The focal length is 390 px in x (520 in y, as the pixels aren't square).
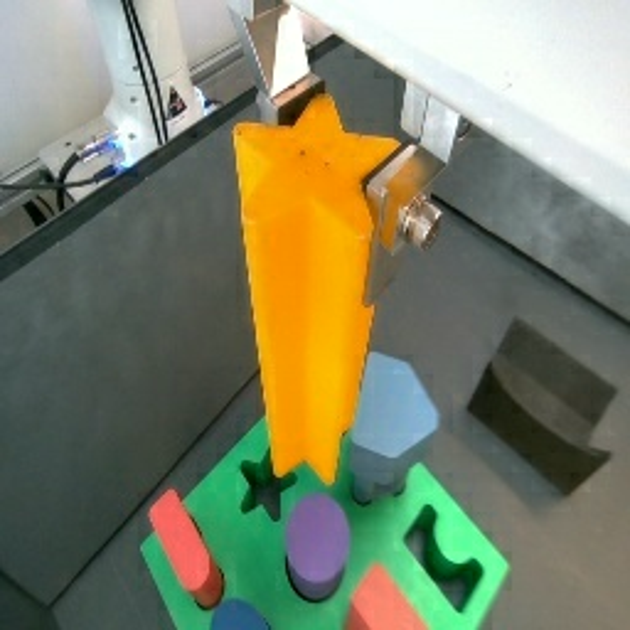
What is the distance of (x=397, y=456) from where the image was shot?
270 mm

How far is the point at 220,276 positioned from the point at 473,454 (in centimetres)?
32.4

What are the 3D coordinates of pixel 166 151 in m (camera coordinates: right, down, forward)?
(-0.160, -0.141, 0.433)

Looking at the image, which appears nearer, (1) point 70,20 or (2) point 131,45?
(2) point 131,45

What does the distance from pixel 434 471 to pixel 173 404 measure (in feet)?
0.951

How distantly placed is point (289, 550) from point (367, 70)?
0.506 m

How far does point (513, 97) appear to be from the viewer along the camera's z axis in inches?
2.66

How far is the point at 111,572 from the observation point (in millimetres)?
374

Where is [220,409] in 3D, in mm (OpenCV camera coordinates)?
(-101, 80, 448)

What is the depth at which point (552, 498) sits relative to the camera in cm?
40.3

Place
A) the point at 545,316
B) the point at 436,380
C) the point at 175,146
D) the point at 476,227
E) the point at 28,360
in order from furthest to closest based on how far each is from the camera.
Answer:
the point at 476,227 > the point at 545,316 > the point at 436,380 > the point at 175,146 > the point at 28,360

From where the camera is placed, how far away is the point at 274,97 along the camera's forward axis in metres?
0.139

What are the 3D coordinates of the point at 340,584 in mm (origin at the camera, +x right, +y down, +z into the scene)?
(28, 167, 319)

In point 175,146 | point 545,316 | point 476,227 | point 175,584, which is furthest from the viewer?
point 476,227

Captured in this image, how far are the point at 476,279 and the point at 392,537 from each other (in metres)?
0.329

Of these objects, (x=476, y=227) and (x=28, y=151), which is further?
(x=28, y=151)

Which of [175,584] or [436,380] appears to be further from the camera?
[436,380]

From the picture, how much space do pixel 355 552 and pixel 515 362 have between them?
28.0 cm

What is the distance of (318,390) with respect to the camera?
7.18 inches

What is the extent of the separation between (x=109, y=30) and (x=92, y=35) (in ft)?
1.256

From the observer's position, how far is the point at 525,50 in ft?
0.211

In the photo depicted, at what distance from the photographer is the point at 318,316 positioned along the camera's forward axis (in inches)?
6.04

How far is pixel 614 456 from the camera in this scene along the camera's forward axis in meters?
0.424
